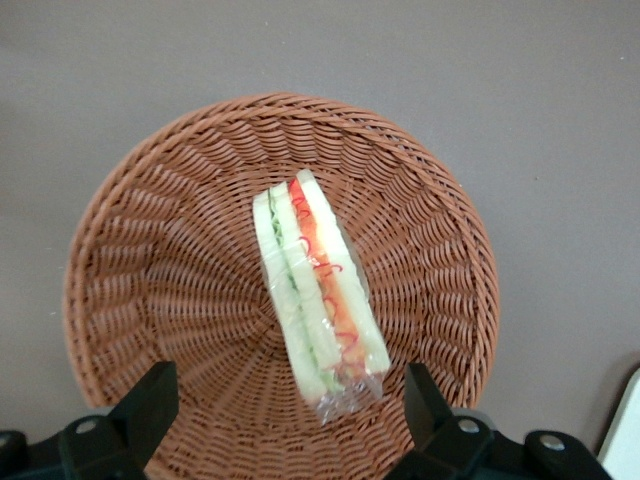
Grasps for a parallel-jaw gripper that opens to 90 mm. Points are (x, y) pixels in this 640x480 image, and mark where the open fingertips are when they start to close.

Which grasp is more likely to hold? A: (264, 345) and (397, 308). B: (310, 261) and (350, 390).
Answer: A

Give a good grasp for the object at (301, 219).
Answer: [[269, 332], [378, 285]]

